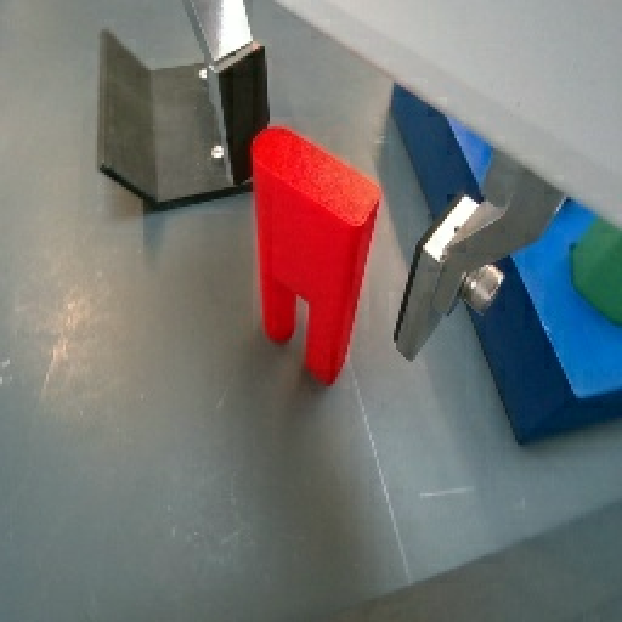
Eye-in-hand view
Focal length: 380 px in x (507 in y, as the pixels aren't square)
how far away is the spot at pixel (88, 572) from the camera in this shot
[A] 432 mm
[B] 173 mm
[C] 273 mm
B
what is distance of the spot at pixel (278, 173) to the camera
[A] 143 mm
[B] 96 mm
A
Please tell me the depth of the spot at pixel (419, 428) as seen from the camera.
[A] 208 mm
[B] 430 mm
A
What distance separates the spot at pixel (326, 112) from the camera?
[A] 83 mm
[B] 317 mm
[C] 162 mm
B
Taking 500 mm as the threshold, is the spot at pixel (351, 489) beyond it from the camera?
[A] No
[B] Yes
A
What distance separates the spot at pixel (287, 484) from the camera?
[A] 294 mm
[B] 193 mm
B
How far away does the spot at pixel (249, 475) sit from the point where this was shot?
[A] 101 mm
[B] 194 mm
[C] 374 mm
B
what's the real distance the spot at pixel (88, 572) to the spot at pixel (419, 428)
[A] 80 mm
[B] 369 mm
[C] 794 mm
[D] 171 mm
D
